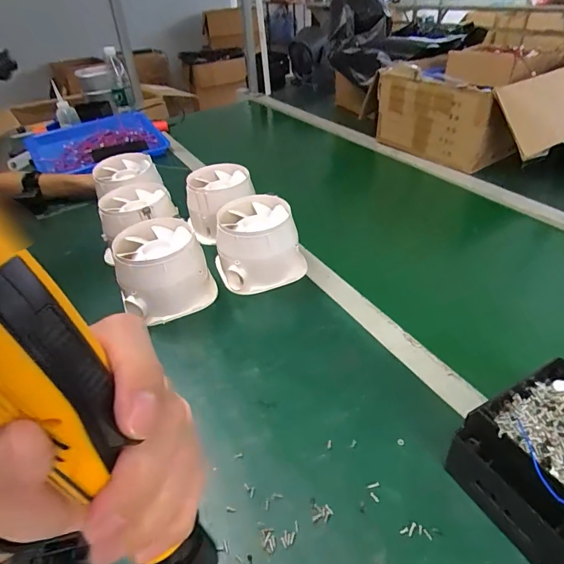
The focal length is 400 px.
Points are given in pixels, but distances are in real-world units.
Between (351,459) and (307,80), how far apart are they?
1669 mm

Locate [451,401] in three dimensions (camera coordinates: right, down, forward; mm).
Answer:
(184, 130, 432)

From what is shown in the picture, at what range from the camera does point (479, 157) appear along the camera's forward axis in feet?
2.76

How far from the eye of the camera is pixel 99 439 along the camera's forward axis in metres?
0.14

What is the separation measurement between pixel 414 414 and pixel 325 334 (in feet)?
0.50

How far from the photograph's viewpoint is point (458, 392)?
442mm

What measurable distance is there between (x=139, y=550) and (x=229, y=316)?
42.7 centimetres

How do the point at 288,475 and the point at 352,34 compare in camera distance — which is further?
the point at 352,34

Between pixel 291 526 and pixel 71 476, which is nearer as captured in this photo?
pixel 71 476

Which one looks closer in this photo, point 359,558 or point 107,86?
point 359,558

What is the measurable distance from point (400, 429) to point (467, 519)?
95 mm

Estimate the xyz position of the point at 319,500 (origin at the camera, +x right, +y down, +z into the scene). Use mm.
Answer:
(34, 200, 365)

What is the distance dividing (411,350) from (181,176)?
84.6 cm

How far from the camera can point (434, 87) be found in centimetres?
85.6

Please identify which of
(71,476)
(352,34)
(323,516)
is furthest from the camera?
(352,34)

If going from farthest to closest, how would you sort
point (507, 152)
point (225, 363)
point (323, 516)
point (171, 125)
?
point (171, 125), point (507, 152), point (225, 363), point (323, 516)

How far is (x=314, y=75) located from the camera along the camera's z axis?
5.421 ft

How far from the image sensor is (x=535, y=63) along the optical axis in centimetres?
86.3

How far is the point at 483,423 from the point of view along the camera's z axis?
34.1 centimetres

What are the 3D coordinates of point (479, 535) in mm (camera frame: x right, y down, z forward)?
(165, 211, 332)

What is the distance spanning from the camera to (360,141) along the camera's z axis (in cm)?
115.1

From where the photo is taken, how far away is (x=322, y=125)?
1.32m

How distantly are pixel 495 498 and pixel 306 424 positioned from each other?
182mm
